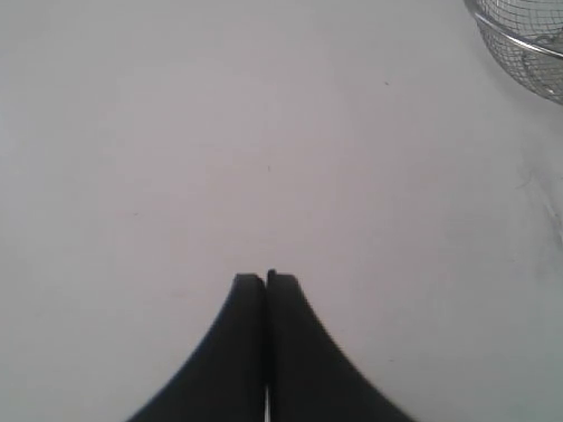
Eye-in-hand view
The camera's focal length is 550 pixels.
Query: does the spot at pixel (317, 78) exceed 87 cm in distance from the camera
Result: No.
